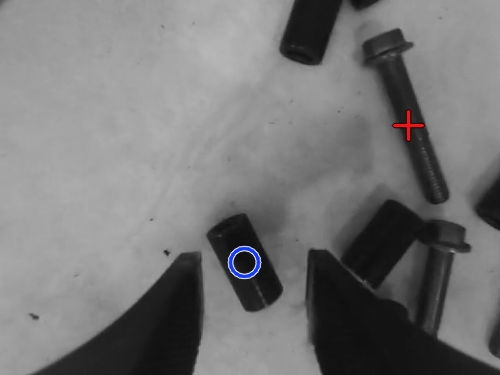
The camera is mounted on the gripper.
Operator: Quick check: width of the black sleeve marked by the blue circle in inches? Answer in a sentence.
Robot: To fit around the black sleeve marked by the blue circle, the fingers should spread 0.6 inches.
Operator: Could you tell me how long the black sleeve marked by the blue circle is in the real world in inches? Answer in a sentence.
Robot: In real life, the black sleeve marked by the blue circle is about 1.3 inches long.
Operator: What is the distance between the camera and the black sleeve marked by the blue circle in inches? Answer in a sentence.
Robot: By my estimate, the black sleeve marked by the blue circle is 5.3 inches from the camera.
